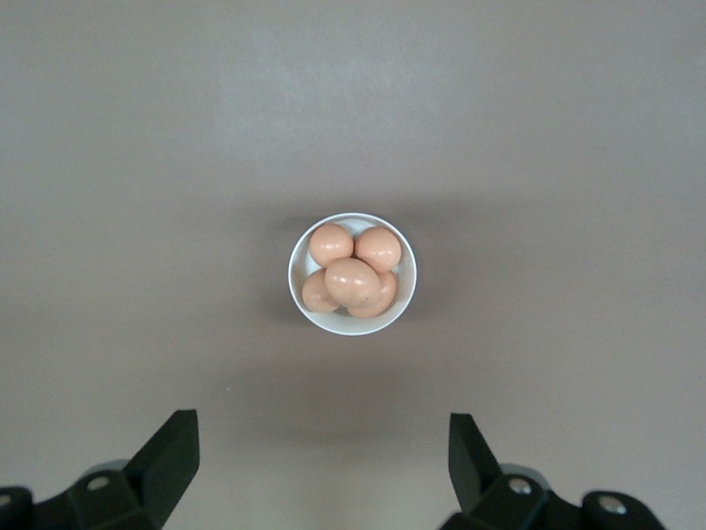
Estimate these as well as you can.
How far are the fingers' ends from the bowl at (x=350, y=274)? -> 21.0 cm.
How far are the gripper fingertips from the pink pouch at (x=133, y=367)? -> Not in frame.
